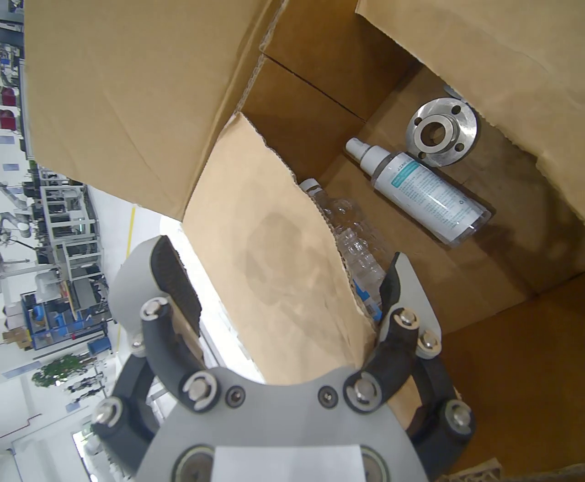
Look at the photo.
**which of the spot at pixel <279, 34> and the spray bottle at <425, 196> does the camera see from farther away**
the spray bottle at <425, 196>

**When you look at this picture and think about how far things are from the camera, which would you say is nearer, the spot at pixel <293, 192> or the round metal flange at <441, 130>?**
the spot at pixel <293, 192>

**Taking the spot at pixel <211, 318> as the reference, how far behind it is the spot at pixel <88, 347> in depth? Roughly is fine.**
3963 millimeters

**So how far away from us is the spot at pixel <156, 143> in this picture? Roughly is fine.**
155 millimeters

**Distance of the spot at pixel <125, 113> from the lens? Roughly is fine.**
141 millimeters

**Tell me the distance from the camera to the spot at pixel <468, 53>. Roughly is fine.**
89 millimeters

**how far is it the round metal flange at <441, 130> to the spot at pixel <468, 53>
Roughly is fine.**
114 millimeters

